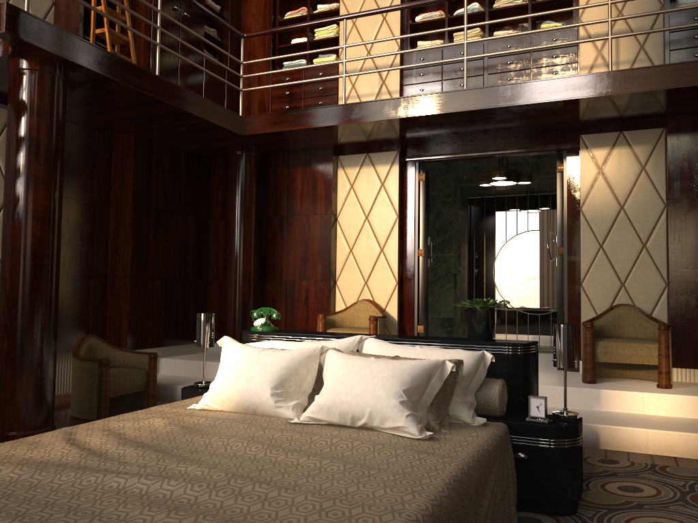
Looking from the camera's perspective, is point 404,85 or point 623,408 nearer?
point 623,408

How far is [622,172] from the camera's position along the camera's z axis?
461cm

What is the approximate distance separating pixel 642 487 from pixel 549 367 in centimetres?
233

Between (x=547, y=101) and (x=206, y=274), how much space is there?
3.53 meters

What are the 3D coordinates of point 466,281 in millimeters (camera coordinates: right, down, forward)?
(1357, 232, 6974)

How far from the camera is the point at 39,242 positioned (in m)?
3.44

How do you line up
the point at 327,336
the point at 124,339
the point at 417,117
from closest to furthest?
the point at 327,336 → the point at 417,117 → the point at 124,339

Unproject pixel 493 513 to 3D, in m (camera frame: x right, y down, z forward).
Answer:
(0.49, 0.85, 2.03)

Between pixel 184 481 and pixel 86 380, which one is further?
pixel 86 380

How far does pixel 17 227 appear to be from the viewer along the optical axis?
3.41 m

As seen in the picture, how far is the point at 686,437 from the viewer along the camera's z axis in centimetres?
330

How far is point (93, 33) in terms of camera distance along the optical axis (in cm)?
453

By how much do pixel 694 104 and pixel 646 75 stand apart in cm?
53

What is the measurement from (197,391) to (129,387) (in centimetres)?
143

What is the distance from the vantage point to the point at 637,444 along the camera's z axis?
340 centimetres

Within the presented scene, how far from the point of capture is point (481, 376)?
254cm

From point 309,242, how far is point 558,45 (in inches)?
103

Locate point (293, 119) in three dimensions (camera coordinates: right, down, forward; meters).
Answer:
(-0.45, -1.16, 4.94)

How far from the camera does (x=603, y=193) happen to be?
15.3ft

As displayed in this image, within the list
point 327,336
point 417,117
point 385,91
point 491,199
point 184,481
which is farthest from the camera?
point 491,199

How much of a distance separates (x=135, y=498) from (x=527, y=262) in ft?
19.2

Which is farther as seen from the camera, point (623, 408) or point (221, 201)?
point (221, 201)

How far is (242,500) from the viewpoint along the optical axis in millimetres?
1425
